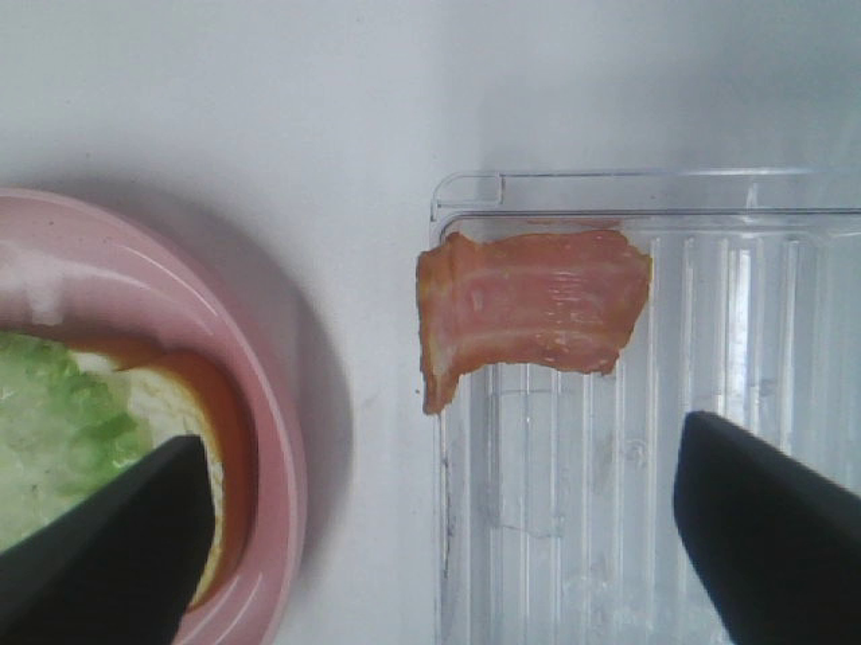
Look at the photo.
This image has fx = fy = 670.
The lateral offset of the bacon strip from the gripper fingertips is 4.2 centimeters right.
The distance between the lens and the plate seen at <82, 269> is 25.7 centimeters.
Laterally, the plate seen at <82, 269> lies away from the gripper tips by 12.9 centimeters left.
